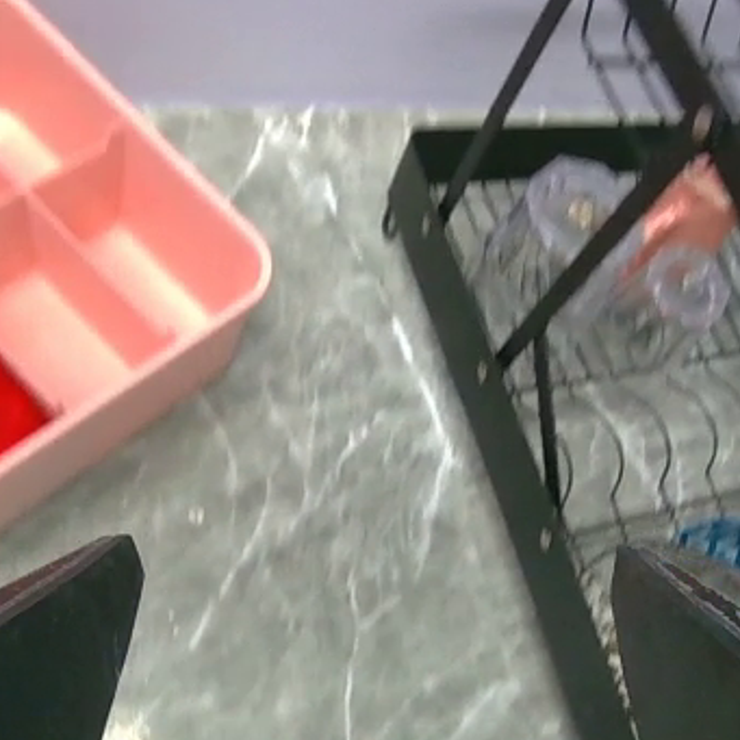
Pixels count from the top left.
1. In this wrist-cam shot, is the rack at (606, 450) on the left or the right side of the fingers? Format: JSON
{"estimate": "right"}
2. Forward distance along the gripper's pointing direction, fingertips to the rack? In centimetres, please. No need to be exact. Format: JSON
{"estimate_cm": 26}
